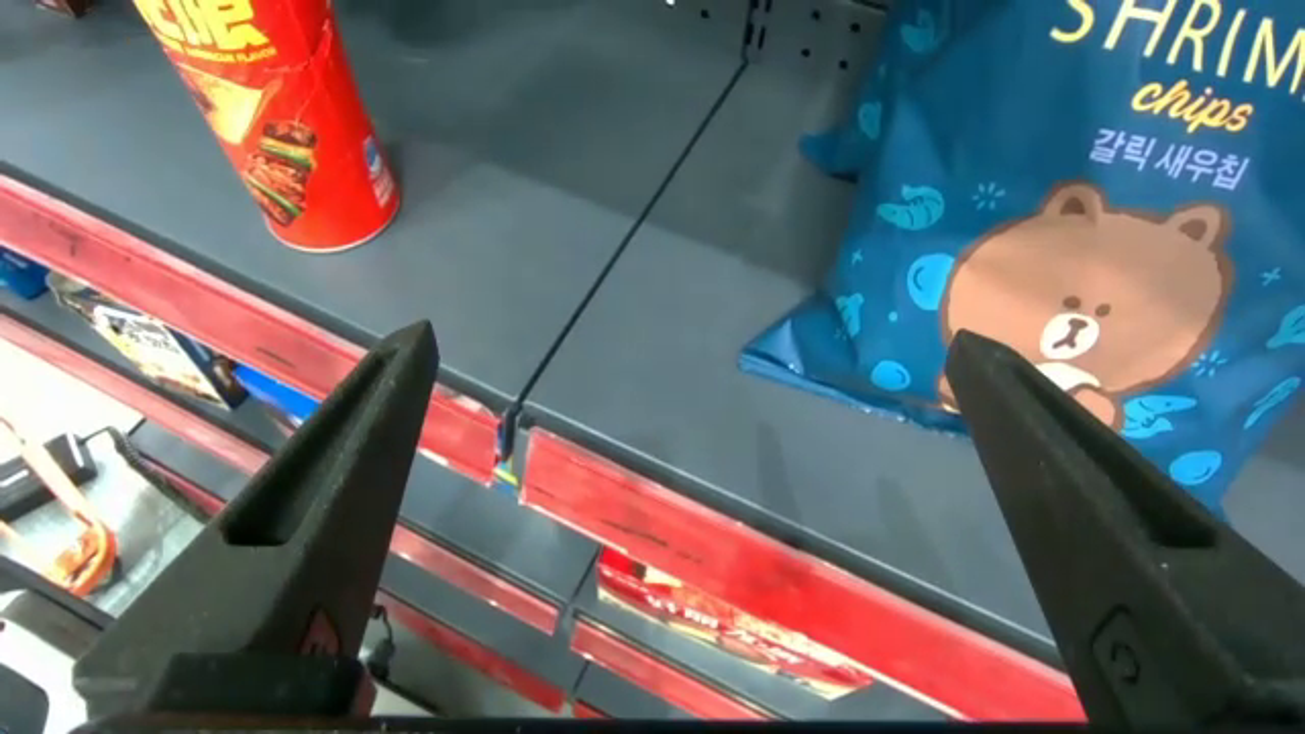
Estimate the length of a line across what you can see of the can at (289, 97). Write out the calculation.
Physical size ≈ 6.2 cm
Endpoints: (219, 140), (344, 64)
Size in the image = √((344 − 219)² + (140 − 64)²) = 146 px
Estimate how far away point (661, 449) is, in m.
0.289
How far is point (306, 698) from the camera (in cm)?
6.0
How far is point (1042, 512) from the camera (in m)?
0.093
